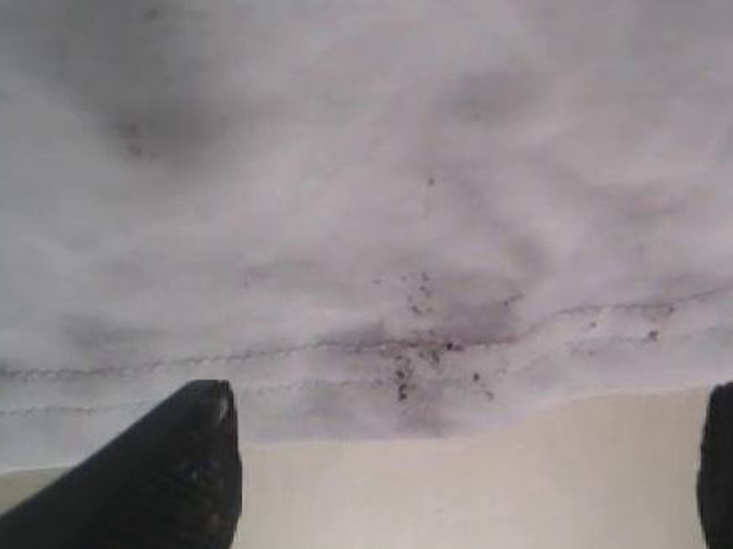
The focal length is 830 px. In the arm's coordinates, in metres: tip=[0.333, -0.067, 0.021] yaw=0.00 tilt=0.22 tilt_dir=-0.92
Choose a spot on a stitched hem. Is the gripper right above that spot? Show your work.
Stitched hem: at (439, 365)
Where the gripper would land: (441, 244)
Gap right in the image ≈ 0.000 m
Gap up in the image ≈ -0.029 m
Image right, in the arm's axes = (cos(yaw), sin(yaw)) = (cos(0.00), sin(0.00)) = (1.000, 0.000)
Image up, in the arm's axes = (-sin(yaw), cos(yaw)) = (0.000, 1.000)
Move = gap right · image right + gap up · image up = 0.000 · (1.000, 0.000) + (-0.029) · (0.000, 1.000) = (0.000, -0.029) m
New position = tip + move = (0.333, -0.067) + (0.000, -0.029) = (0.333, -0.096) m
Distance to move = √(0.000² + (-0.029)²) = 0.029 m
Lined up (within 0.02 m)? 0.029 ≥ 0.02, so no
